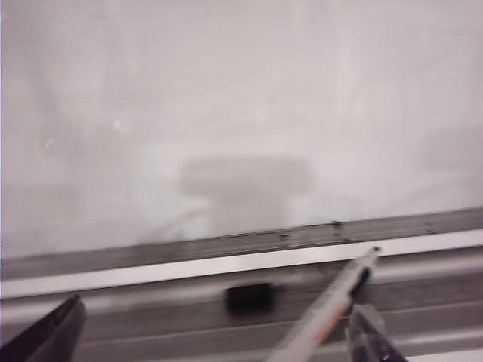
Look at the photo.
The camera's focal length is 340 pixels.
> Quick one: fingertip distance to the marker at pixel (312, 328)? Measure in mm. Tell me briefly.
114mm in a straight line.
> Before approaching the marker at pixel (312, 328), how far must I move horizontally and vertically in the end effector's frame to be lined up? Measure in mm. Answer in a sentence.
Move the gripper 45mm right and 88mm down.
